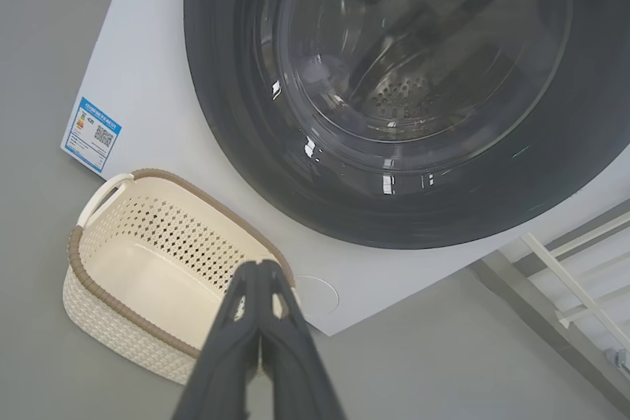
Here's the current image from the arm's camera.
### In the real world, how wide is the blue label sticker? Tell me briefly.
Best guess: 7.0 cm.

